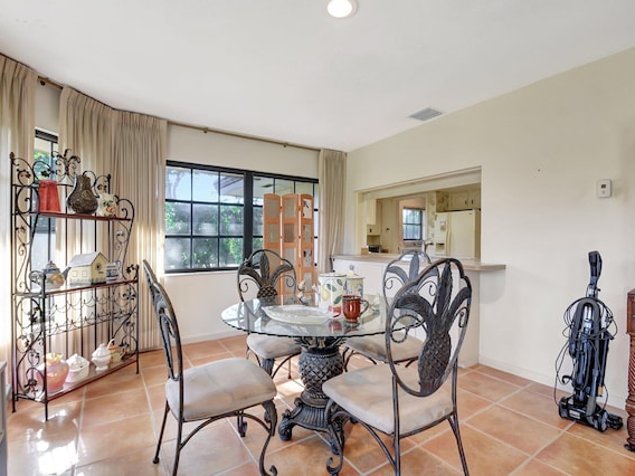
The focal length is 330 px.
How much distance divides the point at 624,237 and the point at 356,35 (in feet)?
7.51

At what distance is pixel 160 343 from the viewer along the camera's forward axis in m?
3.60

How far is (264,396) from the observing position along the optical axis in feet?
5.32

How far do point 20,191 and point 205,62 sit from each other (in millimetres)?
1587

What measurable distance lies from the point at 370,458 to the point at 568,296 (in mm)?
2000

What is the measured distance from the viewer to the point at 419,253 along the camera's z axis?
2856 mm

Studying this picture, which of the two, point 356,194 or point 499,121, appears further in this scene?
point 356,194

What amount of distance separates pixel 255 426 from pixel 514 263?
2.49 meters

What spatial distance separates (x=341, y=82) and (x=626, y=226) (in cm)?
232

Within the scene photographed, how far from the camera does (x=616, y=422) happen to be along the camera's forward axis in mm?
2060

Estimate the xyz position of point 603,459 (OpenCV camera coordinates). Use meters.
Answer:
(1.53, 1.19, 1.78)

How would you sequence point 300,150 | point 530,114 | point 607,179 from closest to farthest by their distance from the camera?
point 607,179 < point 530,114 < point 300,150

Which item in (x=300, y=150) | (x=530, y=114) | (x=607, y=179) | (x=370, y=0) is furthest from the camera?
(x=300, y=150)

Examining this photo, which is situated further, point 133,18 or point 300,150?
point 300,150

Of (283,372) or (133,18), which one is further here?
(283,372)

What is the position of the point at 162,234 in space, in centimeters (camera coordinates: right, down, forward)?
(-169, -4, 359)

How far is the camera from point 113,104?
3188mm

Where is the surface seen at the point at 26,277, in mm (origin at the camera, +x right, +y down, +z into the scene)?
(-2135, 291, 2411)

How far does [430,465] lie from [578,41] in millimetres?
2763

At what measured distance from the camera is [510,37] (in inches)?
83.4

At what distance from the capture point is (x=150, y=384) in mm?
2678

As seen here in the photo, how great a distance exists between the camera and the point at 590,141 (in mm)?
2475

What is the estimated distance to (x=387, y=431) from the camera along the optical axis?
4.50 ft
